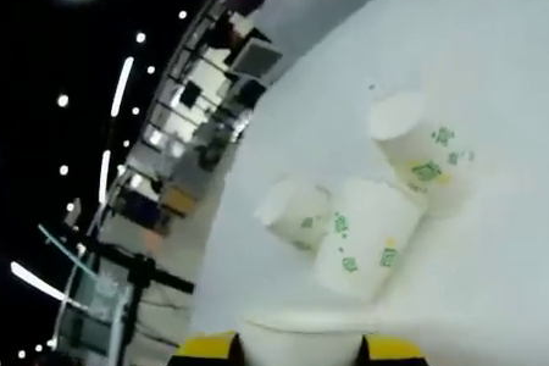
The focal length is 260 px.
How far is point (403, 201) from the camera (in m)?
0.159
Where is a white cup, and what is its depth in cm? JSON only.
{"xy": [431, 156], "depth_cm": 14.1}
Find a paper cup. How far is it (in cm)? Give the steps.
Pixel: (373, 222)
Opposite edges: (338, 293), (388, 185)
Apparent size = sqrt((388 - 338)**2 + (293 - 185)**2) = 119 px
Real size ~ 8.0 cm
Distance from the camera = focal length * real size / apparent size = 260 * 8.0 / 119 = 17.5 cm
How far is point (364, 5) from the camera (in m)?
0.636
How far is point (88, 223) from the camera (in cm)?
425.3
